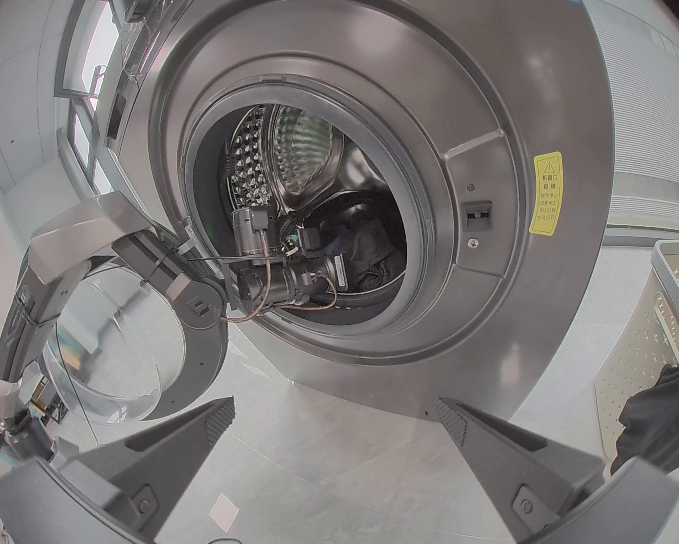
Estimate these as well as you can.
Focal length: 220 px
Does the gap between the lens and pixel (527, 316) exceed 10 cm?
Yep.
I'd like the distance from the camera to pixel (413, 428). Report lengths in centimeters. Leave out the unit.
38.2
dist pixel (225, 343) to pixel (527, 316)? Report lengths in centimeters. Leave out the unit.
45.3
I'm trying to tell which is farther from the camera, pixel (225, 225) or pixel (450, 160).
pixel (225, 225)
From where the camera is, is pixel (249, 418) the more distant one compared to pixel (225, 343)?
Yep.
Let me know the depth of pixel (279, 125). Report lengths in centimeters. Leave out the unit.
43.4
